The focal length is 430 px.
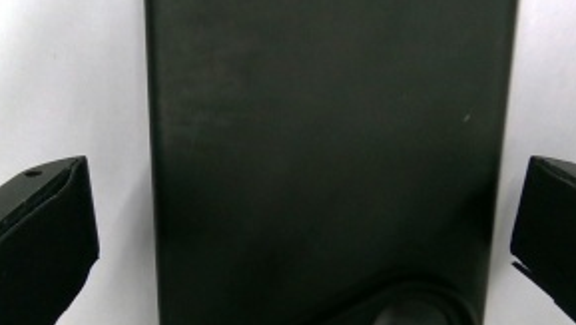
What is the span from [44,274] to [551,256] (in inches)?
3.52

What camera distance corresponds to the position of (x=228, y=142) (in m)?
0.085

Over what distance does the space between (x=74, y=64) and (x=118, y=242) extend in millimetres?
46

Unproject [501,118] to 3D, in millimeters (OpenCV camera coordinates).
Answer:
(42, -9, 86)

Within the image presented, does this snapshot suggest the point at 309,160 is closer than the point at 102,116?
Yes

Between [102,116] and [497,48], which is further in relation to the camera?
[102,116]

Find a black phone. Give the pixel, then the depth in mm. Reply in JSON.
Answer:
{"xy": [323, 132], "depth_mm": 84}

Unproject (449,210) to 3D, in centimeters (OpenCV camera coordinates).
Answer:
(3.2, 1.0, 8.6)

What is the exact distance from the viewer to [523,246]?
0.086 meters

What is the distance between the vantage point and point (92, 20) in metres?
0.102

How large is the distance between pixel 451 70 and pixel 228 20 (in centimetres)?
4.3

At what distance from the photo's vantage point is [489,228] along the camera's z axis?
3.46 inches

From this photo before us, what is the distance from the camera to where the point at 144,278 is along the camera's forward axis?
114mm

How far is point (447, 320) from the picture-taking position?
0.090 metres

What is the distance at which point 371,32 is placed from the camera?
3.19 inches

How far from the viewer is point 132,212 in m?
0.110
